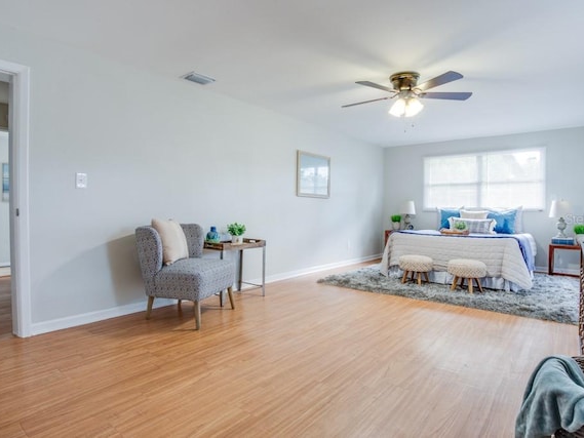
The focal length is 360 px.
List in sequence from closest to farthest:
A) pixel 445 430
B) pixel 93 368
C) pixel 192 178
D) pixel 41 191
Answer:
pixel 445 430 → pixel 93 368 → pixel 41 191 → pixel 192 178

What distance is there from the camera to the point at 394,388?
203 cm

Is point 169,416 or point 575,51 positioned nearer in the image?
point 169,416

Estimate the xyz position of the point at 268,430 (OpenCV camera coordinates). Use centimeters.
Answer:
(-11, 97, 164)

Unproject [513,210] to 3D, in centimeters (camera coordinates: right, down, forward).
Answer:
(364, -14, 582)

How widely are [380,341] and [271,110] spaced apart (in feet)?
11.1

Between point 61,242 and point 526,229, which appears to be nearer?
point 61,242

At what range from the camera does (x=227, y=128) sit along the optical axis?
4357mm

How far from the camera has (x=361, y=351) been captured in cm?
256

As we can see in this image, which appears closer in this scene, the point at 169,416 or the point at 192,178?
the point at 169,416

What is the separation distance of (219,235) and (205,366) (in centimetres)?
199

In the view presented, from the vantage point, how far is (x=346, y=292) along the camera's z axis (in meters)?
4.35

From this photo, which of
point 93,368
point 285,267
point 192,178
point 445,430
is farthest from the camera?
point 285,267

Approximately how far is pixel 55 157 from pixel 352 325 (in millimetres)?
2853

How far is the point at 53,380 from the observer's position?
2.13 metres

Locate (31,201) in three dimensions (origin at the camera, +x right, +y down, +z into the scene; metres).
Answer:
(-2.04, -0.14, 2.84)

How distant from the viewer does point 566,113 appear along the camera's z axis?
4.82m

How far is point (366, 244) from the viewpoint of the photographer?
281 inches

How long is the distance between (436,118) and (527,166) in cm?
219

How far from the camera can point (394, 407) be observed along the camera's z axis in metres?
1.83

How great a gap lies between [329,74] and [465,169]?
4.28m

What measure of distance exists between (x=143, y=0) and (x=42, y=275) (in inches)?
87.2

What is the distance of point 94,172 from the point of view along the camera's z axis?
3.20 meters
